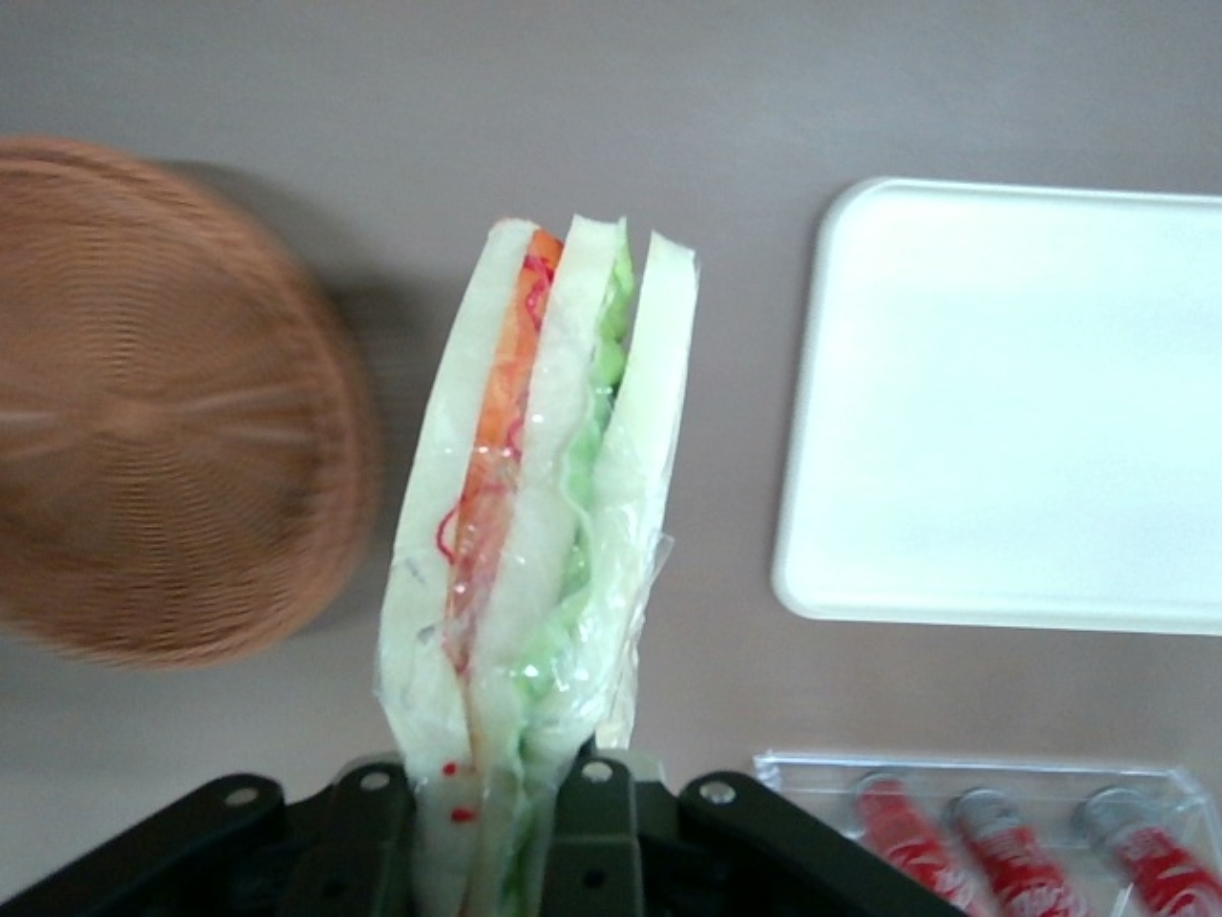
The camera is 42.7 cm above the table.
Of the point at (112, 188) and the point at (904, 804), the point at (904, 804) is lower.
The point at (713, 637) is 0.0 cm above the table.
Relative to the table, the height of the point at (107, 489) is 1.5 cm.
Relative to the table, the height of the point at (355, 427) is 5.7 cm.
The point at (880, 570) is 0.0 cm above the table.
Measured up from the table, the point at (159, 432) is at 1.7 cm.
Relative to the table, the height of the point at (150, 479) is 1.6 cm.
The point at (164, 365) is 1.6 cm above the table.
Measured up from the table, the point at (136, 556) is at 1.5 cm.
